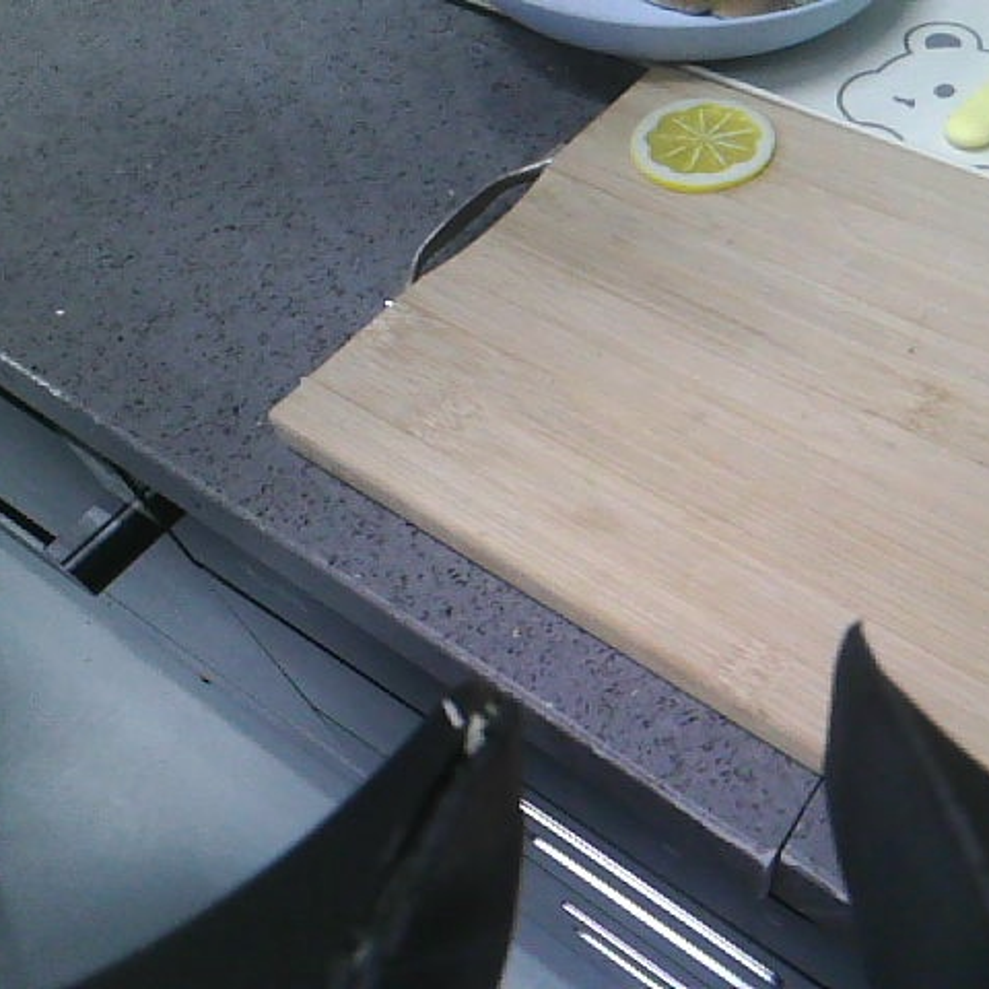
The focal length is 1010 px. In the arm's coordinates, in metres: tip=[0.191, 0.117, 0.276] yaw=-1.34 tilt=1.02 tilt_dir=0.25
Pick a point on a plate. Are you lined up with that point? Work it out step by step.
Plate: at (738, 36)
Going straight down, the gripper lands: below the image
Offset right in the image ≈ 0.032 m
Offset up in the image ≈ 0.361 m
Image right, in the arm's axes = (cos(yaw), sin(yaw)) = (cos(-1.34), sin(-1.34)) = (0.229, -0.973)
Image up, in the arm's axes = (-sin(yaw), cos(yaw)) = (0.973, 0.229)
Move = offset right × image right + offset up × image up = 0.032 × (0.229, -0.973) + 0.361 × (0.973, 0.229) = (0.359, 0.052) m
New position = tip + move = (0.191, 0.117) + (0.359, 0.052) = (0.550, 0.169) m
Length of the move = √(0.359² + 0.052²) = 0.363 m
Lined up (within 0.02 m)? 0.363 ≥ 0.02, so no
